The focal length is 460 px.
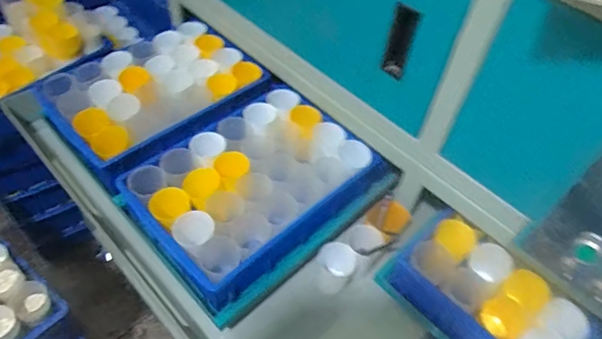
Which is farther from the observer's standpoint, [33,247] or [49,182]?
[33,247]

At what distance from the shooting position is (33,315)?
88.2cm

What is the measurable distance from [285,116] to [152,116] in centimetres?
32.7

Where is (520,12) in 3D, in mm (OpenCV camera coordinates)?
(254, -182, 531)

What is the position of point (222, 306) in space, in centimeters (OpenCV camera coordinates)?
(-12.9, 22.4, 75.0)

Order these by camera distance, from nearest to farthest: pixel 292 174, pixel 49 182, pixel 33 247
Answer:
pixel 292 174 < pixel 49 182 < pixel 33 247

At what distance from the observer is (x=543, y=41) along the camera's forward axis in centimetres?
53.5

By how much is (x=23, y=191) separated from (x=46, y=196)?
0.205 ft

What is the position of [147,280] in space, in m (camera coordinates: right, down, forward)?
(-0.296, 0.213, 0.879)

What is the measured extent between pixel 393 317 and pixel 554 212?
0.352 meters

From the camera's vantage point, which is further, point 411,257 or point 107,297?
point 107,297

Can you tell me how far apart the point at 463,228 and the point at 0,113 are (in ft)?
3.260

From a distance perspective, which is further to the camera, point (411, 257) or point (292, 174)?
point (292, 174)

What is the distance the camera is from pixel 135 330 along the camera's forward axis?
4.433 feet

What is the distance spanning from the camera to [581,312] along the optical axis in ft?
2.205

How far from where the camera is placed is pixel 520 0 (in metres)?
0.522

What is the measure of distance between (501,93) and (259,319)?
533 mm

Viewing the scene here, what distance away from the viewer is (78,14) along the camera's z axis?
1.401 meters

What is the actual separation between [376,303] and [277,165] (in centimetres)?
30.5

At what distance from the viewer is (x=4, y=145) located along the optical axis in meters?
1.114

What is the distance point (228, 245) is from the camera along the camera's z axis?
74.7 centimetres

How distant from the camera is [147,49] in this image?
40.75 inches

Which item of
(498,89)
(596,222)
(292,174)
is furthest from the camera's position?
(292,174)
